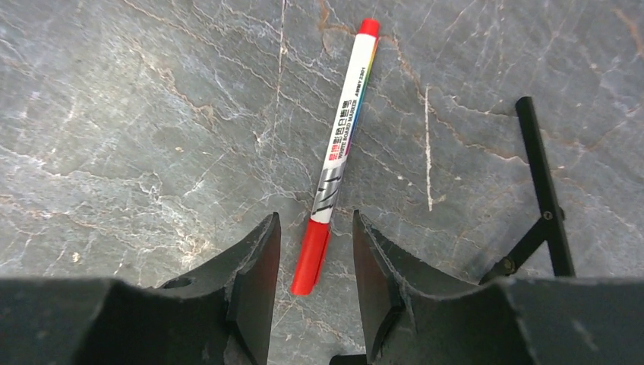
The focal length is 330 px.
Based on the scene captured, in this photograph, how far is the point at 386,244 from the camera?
10.0 centimetres

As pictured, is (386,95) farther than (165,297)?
Yes

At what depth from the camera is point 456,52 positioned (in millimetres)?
171

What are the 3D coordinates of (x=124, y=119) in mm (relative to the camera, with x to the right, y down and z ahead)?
(-90, -29, 151)

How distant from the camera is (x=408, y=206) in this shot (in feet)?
0.608

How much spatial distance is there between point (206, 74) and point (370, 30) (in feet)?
0.262

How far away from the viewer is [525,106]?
0.176m

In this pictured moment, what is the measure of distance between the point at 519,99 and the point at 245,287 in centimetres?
18.3

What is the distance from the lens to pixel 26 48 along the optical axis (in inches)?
5.44

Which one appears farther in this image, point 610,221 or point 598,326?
point 610,221

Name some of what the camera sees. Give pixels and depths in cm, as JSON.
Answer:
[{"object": "marker", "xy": [344, 125], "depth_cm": 16.1}, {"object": "stand", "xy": [541, 171], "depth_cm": 16.5}]

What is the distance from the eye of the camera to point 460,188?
18.8 centimetres

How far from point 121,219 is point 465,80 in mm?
190

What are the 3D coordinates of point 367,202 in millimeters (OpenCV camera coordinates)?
(26, 10, 180)

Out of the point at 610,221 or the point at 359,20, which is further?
the point at 610,221

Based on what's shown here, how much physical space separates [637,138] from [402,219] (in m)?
0.159

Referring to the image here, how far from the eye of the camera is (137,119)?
0.152 metres

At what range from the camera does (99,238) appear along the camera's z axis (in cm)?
16.0
